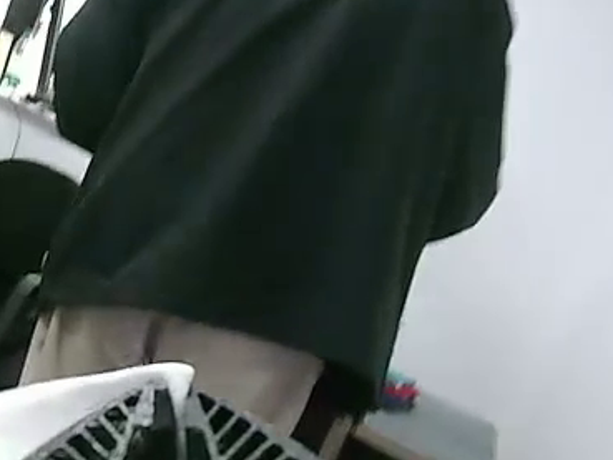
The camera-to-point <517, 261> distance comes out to 164 cm.
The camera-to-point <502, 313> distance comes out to 164 cm.
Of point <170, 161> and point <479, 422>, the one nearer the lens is point <170, 161>.
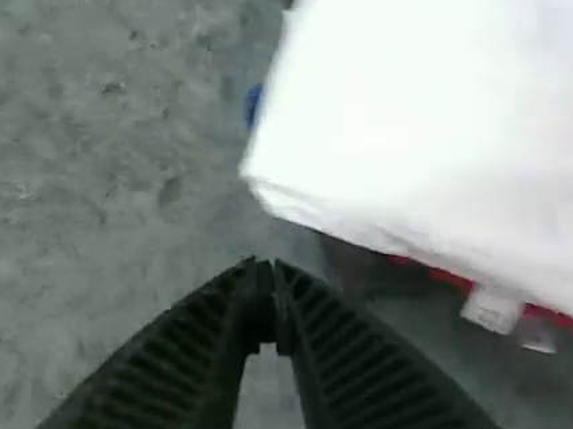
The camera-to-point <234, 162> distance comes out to 28 cm.
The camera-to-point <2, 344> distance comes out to 25 cm.
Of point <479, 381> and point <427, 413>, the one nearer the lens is point <427, 413>.
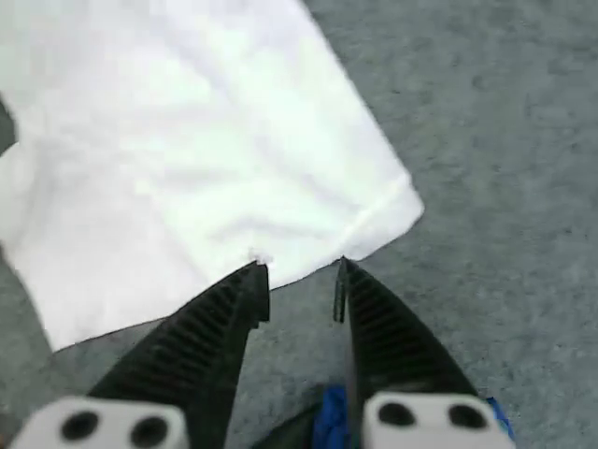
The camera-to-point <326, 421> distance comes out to 26 cm.
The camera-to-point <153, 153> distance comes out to 22 cm.
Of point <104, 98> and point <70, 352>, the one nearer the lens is point <104, 98>.
